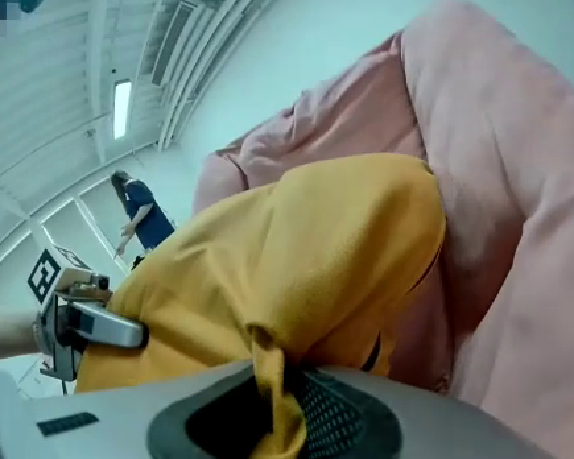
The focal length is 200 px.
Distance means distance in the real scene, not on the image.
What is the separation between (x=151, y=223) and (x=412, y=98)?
2.034 m

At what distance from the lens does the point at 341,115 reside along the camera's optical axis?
290 mm

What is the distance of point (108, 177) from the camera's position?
10.418 feet

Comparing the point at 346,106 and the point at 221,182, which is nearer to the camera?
the point at 346,106

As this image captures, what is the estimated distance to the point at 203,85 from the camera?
8.921 feet

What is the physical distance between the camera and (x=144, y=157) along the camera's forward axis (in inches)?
142.93

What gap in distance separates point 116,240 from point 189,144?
95.02 inches

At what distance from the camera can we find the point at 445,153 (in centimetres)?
17.9

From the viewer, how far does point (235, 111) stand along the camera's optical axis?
109.35 inches

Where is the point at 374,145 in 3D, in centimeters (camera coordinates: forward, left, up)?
(27.3, -12.4, 12.4)

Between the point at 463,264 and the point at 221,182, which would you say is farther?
the point at 221,182

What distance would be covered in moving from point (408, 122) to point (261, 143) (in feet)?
0.876

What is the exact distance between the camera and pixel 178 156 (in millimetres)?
4090

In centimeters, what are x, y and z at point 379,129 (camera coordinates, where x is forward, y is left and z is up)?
(26.6, -13.1, 14.6)

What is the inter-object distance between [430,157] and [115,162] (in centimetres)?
487.8

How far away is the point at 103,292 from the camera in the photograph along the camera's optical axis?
0.722ft

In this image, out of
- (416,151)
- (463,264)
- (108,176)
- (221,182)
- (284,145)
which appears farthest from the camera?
(108,176)
